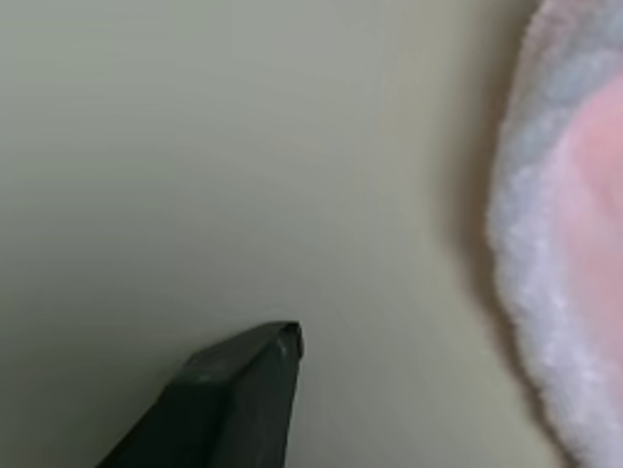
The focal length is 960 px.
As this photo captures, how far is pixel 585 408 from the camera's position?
0.391 feet

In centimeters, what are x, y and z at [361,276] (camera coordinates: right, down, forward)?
(0.7, 0.6, 13.0)

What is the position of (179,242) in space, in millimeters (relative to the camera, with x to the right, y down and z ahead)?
(-16, 1, 126)

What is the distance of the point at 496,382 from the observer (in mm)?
127

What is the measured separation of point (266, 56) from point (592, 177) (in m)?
0.050

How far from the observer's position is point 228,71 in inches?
5.43

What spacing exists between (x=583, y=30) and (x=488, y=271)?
39 mm

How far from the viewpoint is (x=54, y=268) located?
121 mm

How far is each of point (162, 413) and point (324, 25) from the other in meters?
0.072

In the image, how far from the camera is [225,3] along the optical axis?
14.3 cm

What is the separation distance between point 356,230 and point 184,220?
23 millimetres

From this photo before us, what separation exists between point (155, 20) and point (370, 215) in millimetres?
40

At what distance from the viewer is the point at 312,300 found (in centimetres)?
12.7

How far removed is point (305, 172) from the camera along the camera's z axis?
13.4 cm

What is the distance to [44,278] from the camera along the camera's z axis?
0.120 meters

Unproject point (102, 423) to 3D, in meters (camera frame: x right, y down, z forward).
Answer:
(-0.023, 0.022, 0.115)

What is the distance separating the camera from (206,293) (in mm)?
124
